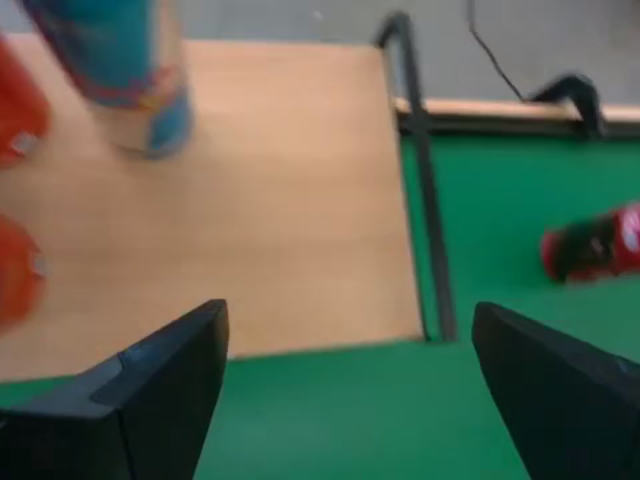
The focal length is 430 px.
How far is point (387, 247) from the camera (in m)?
0.273
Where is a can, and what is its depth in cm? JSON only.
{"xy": [112, 38], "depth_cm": 14.2}
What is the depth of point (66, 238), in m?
0.236
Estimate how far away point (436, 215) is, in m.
0.246
